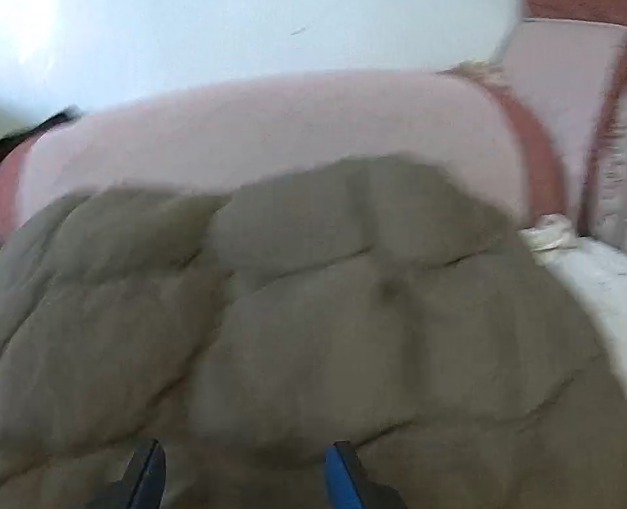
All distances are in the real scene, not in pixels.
distance from pixel (23, 144) to pixel (426, 280)? A rough figure will do.
Straight line: 23 inches.
what is distance of pixel (426, 144) to the camera
A rough figure will do.
I'd estimate 18 inches.
Verify: pixel (340, 95) has smaller depth from the camera than pixel (55, 62).
yes
Please tell me whether pixel (439, 77) or pixel (426, 280) is farther from the camera.
Farther: pixel (439, 77)
Is it the case that pixel (23, 144) is closer to the camera than pixel (136, 26)?
yes
